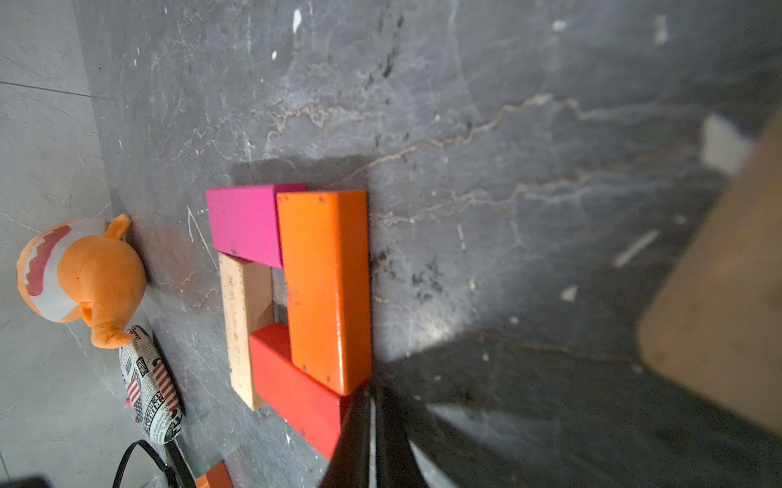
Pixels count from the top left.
The camera sees the orange block at [324, 236] at a depth of 81 mm.
At full length, the orange block at [324, 236] measures close to 61 mm.
The vector from the orange block at [324, 236] to the plain tan wooden block at [245, 277] has a length of 65 mm.
